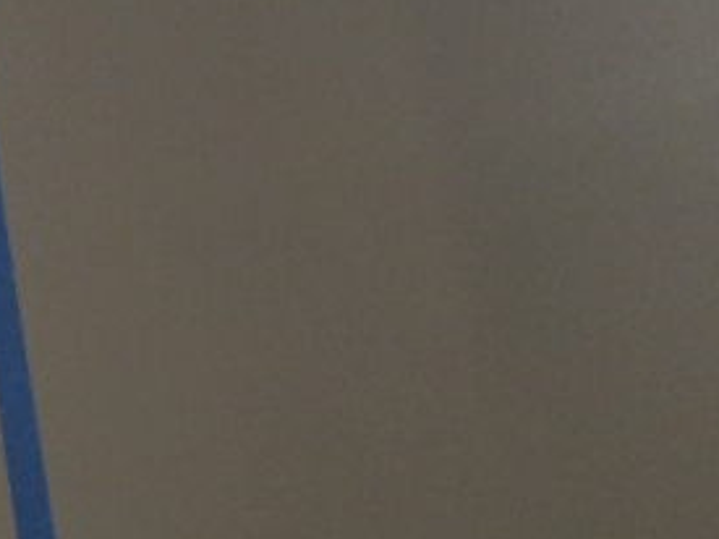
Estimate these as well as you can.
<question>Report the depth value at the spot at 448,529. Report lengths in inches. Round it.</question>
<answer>about 13 inches</answer>
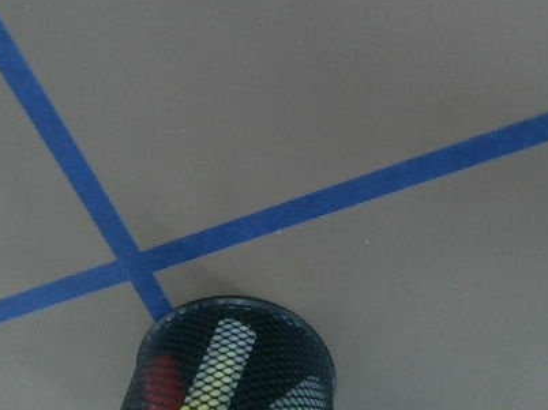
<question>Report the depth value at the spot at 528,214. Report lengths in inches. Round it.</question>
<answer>about 9 inches</answer>
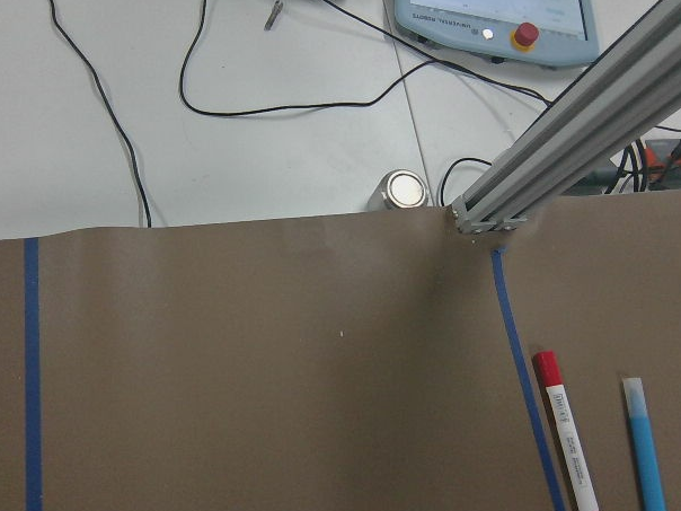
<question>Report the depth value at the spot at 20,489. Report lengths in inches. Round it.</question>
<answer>about 14 inches</answer>
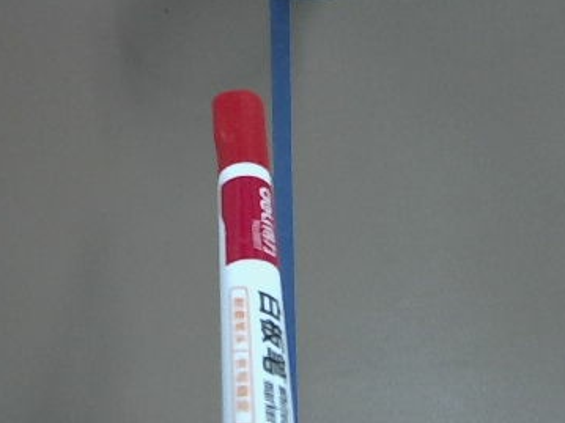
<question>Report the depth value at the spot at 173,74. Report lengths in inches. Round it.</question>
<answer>about 14 inches</answer>
